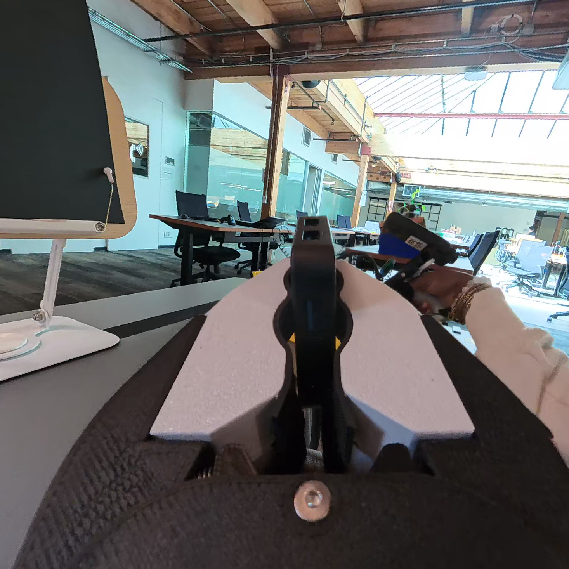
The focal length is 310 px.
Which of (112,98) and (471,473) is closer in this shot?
(471,473)

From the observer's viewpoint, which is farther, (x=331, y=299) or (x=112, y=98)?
(x=112, y=98)

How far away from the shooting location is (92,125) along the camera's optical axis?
0.465 meters

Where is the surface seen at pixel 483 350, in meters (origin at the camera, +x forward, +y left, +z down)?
(0.370, -0.252, 0.085)

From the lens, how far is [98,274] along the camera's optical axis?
3.646 metres

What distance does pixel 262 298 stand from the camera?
0.337 feet

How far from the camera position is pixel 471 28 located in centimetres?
341.7

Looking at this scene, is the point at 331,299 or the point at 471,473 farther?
the point at 331,299

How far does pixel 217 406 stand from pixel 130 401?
20 mm

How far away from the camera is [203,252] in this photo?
3.194 meters

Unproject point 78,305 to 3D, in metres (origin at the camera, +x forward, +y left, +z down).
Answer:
(0.612, 0.369, 0.040)

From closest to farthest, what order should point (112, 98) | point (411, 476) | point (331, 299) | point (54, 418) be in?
point (411, 476), point (331, 299), point (54, 418), point (112, 98)

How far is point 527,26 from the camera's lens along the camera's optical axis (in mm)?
3115

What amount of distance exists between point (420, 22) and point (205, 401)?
5.067 meters

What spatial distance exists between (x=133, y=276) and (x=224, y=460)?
406.4cm

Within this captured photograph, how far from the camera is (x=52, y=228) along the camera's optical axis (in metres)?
0.400

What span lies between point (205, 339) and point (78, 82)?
0.526m

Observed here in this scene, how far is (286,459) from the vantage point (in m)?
0.103

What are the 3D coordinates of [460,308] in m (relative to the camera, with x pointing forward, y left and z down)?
(0.441, -0.265, 0.038)

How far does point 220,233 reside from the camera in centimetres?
271.5

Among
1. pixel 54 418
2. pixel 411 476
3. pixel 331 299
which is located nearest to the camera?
pixel 411 476

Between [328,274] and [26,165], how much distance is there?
0.450 m

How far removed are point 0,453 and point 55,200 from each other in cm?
28.4
